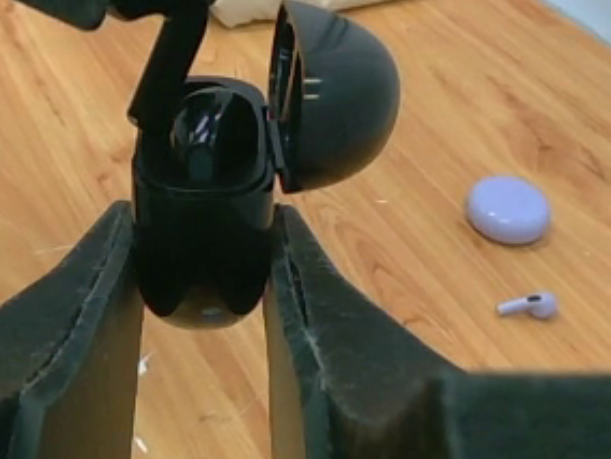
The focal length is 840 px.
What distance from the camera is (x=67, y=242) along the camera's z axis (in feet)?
1.55

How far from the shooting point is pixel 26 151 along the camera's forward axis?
1.714 ft

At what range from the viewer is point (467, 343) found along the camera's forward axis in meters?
0.46

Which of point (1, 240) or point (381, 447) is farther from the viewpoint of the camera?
point (1, 240)

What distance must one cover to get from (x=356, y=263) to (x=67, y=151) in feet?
0.65

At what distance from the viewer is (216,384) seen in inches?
16.45

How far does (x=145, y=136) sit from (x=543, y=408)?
0.291 ft

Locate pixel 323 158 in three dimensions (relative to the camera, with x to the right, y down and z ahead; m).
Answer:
(0.002, -0.010, 0.114)

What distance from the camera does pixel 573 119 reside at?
0.63 meters

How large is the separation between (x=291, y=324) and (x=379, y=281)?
0.39m

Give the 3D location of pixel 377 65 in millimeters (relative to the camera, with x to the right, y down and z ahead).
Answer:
(10, -23, 119)

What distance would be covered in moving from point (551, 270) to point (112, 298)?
43.7cm

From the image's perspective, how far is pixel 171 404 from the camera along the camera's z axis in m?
0.41

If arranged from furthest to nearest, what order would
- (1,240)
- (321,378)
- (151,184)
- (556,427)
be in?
1. (1,240)
2. (151,184)
3. (321,378)
4. (556,427)

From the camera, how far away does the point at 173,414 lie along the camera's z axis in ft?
1.32

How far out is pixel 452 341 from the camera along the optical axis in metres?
0.46

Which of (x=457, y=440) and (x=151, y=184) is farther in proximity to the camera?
(x=151, y=184)

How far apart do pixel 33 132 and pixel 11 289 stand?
13.7 centimetres

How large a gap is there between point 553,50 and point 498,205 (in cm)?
24.7

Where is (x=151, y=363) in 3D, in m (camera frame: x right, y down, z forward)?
(-0.077, 0.065, 0.422)

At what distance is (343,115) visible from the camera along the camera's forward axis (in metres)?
0.11

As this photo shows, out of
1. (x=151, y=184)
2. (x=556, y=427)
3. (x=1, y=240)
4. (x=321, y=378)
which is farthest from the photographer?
(x=1, y=240)
